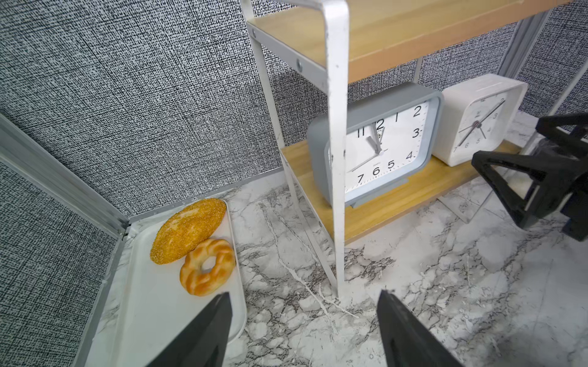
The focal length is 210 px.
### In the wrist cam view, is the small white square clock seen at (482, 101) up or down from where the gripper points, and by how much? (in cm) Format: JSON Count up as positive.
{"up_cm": 6.5}

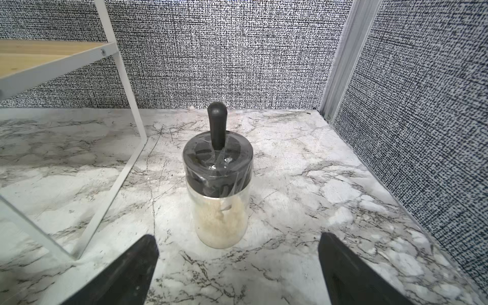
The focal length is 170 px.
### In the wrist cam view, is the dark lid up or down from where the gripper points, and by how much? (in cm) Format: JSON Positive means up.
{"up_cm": 2.1}

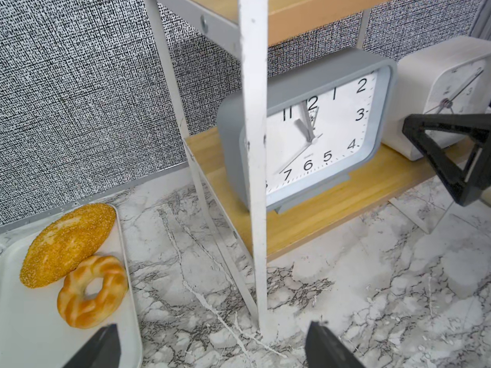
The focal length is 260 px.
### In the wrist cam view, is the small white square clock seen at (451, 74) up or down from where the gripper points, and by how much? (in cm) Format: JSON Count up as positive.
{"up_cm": 6.9}

